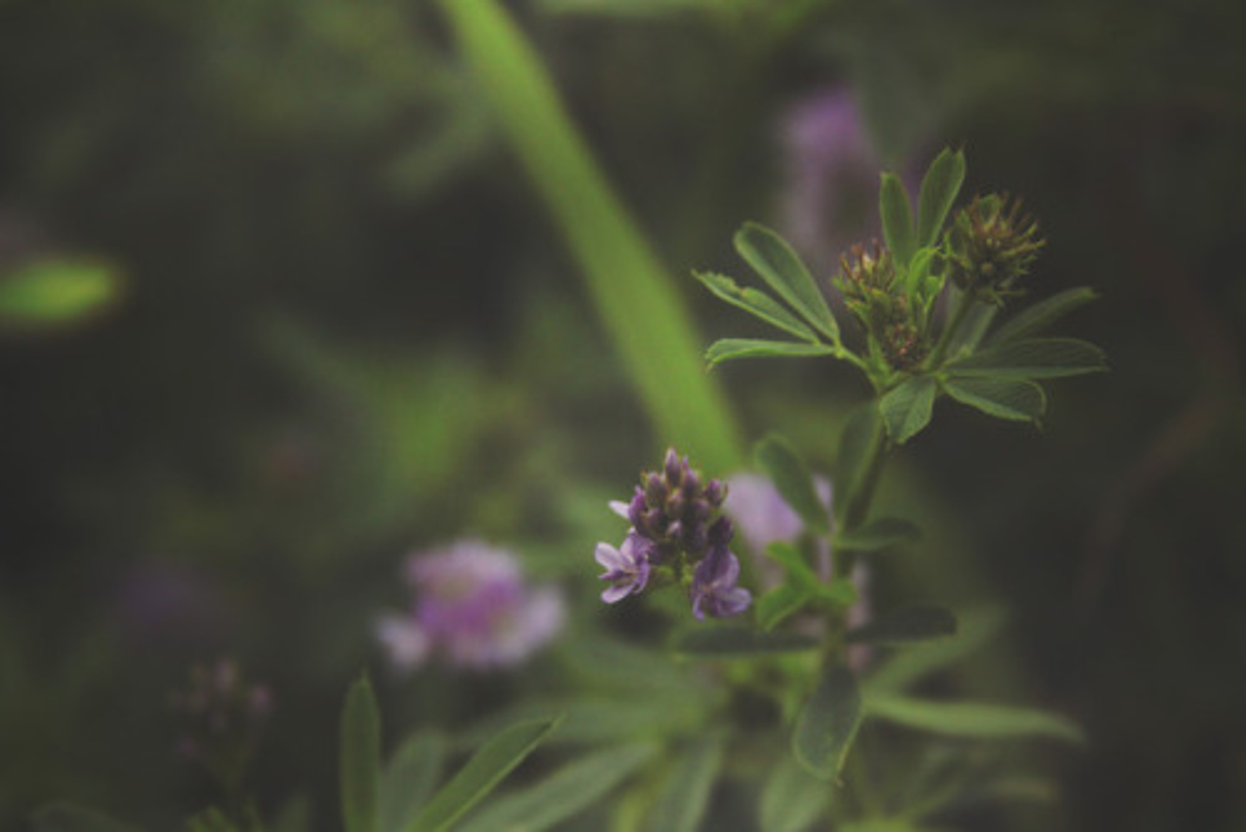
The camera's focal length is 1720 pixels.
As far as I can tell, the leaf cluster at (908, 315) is 19 cm from the camera.
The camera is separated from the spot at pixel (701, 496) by 18 cm.
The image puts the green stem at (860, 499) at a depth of 20 cm.
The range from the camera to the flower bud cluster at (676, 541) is 18 cm.
